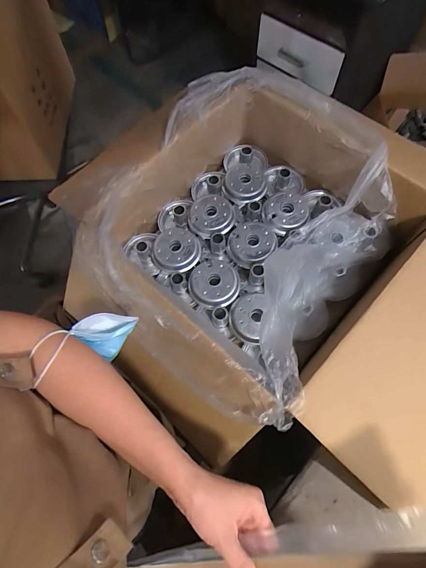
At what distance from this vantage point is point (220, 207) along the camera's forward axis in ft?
2.066

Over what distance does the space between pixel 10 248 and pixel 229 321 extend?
1335mm

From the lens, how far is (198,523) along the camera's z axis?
0.313 metres

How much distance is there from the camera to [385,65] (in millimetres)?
1151

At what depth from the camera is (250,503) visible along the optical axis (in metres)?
0.327

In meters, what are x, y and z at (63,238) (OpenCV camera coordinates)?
(-0.636, -0.194, 1.395)

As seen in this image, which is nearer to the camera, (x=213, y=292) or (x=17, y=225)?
(x=213, y=292)

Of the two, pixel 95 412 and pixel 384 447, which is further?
pixel 384 447

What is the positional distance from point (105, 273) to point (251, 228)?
0.895 feet

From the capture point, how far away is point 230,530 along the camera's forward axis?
31.4 cm

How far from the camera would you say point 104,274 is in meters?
0.505

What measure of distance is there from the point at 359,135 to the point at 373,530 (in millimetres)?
525

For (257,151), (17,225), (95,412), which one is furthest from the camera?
(17,225)

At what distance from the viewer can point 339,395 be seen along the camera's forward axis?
1.396 ft

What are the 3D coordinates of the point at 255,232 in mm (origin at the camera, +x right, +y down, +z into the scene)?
(78, -95, 604)

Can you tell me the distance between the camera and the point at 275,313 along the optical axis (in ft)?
1.428

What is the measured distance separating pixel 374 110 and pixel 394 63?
16.1cm

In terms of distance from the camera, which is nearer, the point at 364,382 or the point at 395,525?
the point at 395,525

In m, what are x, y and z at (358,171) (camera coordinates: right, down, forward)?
(0.255, -0.197, 0.573)

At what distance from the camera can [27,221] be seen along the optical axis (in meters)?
1.560

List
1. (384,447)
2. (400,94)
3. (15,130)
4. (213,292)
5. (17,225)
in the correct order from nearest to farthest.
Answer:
1. (384,447)
2. (213,292)
3. (15,130)
4. (400,94)
5. (17,225)

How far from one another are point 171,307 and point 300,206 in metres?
0.334

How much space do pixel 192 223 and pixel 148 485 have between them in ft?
1.411
